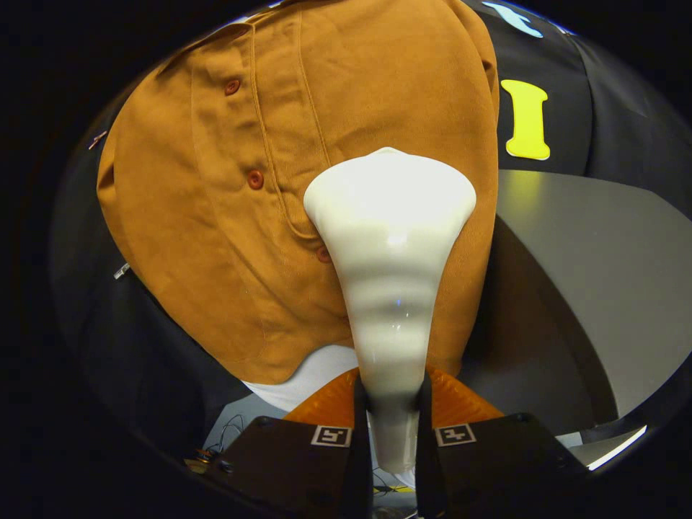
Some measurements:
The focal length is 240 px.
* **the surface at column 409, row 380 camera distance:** 10.4 centimetres
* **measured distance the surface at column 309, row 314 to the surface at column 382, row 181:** 14.4 centimetres
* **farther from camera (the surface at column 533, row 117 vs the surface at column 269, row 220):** the surface at column 533, row 117
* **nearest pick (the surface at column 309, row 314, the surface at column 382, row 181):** the surface at column 382, row 181
